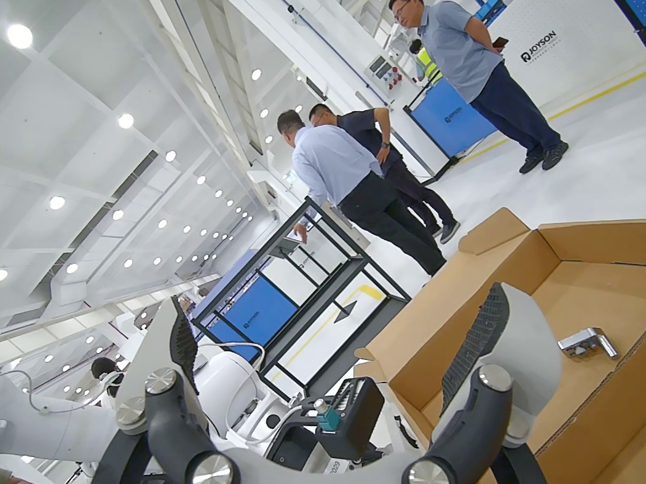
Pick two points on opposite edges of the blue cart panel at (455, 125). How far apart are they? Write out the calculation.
True span ~ 95.4 cm
Opposite edges: (426, 94), (474, 145)
Apparent span = sqrt((474 - 426)**2 + (145 - 94)**2) = 70 px
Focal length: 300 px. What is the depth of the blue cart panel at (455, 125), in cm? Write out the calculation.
Depth = focal length * true span / apparent span = 300 * 95.4 / 70 = 408.9 cm
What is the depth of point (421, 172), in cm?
445.7
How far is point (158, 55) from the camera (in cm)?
342.8
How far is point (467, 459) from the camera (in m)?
0.061
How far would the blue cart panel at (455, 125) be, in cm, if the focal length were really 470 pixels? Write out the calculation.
Depth = focal length * true span / apparent span = 470 * 95.4 / 70 = 640.5 cm
